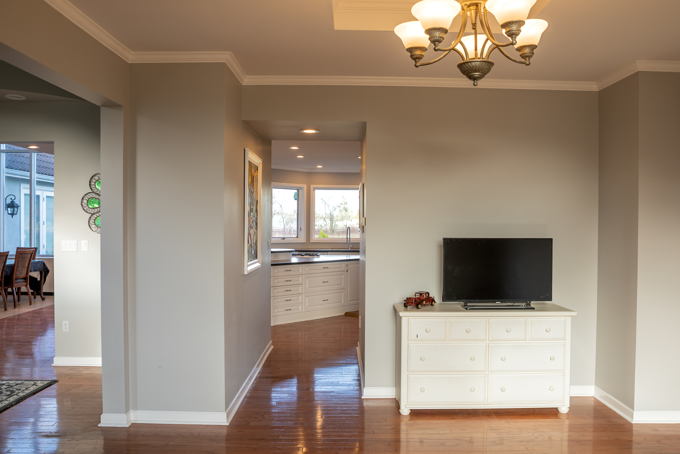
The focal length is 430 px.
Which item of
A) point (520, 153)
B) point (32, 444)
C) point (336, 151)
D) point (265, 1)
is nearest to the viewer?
point (265, 1)

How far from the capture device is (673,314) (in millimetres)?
3099

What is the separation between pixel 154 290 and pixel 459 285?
229 centimetres

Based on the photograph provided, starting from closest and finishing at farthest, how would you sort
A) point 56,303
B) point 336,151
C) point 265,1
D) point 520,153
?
point 265,1 → point 520,153 → point 56,303 → point 336,151

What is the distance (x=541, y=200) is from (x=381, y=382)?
201 centimetres

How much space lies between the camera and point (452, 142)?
11.7ft

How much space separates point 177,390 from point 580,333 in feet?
10.6

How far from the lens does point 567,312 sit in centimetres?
321

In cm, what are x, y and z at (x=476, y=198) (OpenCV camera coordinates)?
(114, -24, 356)

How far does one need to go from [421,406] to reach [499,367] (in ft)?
2.14

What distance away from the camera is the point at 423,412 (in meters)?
3.31

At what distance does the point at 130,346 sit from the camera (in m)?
3.13

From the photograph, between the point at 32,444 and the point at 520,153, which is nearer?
the point at 32,444

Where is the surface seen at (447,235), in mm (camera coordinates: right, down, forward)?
(892, 68, 3552)

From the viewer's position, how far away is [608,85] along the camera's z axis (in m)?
3.41

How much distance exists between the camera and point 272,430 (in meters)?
3.02

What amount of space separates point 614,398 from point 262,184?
3.67 meters

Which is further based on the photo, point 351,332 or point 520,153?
point 351,332

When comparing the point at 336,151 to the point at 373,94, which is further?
the point at 336,151

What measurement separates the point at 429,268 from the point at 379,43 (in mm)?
1771

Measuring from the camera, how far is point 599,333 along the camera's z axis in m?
3.52

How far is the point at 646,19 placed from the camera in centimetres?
244

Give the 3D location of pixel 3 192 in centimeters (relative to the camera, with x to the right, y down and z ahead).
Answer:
(-663, -68, 868)
